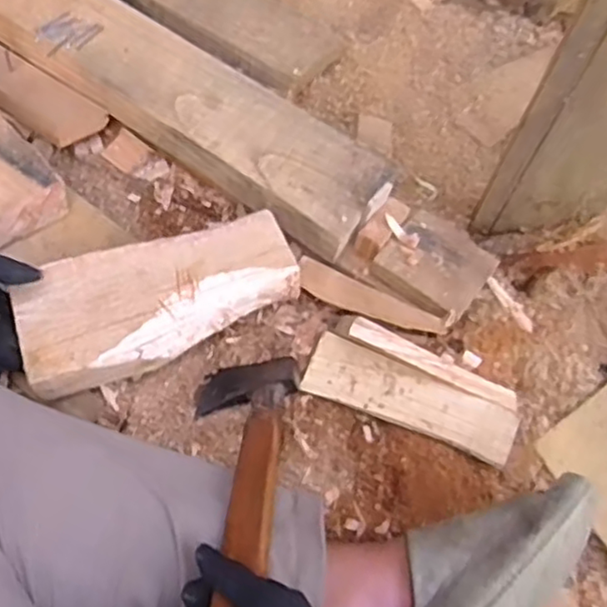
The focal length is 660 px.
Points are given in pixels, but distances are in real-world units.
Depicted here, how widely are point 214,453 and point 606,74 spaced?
47.9 cm

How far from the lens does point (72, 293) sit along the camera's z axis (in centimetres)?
61.6

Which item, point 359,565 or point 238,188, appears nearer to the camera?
point 359,565

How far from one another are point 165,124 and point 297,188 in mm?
177

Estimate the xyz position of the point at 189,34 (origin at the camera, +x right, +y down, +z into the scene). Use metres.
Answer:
(-0.164, -0.389, 0.923)

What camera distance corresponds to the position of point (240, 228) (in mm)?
682

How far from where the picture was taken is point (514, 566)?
55.3 cm

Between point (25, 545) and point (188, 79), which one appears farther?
point (188, 79)

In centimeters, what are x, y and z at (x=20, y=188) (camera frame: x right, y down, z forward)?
(-30.3, -12.4, 66.8)

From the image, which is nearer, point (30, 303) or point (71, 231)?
point (30, 303)

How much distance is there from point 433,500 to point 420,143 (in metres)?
0.47

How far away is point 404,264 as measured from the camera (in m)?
0.71

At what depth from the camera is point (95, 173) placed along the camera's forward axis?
0.82 m

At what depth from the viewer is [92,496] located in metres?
0.50

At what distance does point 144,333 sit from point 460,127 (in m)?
0.58

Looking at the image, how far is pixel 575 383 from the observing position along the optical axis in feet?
2.74

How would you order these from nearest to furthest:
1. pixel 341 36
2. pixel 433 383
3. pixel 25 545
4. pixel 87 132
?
pixel 25 545 < pixel 433 383 < pixel 87 132 < pixel 341 36

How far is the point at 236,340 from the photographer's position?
2.333 feet

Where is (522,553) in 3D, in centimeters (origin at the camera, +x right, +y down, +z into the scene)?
(16.9, 19.6, 55.7)

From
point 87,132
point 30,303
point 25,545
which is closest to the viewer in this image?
point 25,545

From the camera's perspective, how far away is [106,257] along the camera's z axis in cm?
64.0

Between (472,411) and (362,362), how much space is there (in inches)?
4.69

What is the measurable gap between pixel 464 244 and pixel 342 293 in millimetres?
147
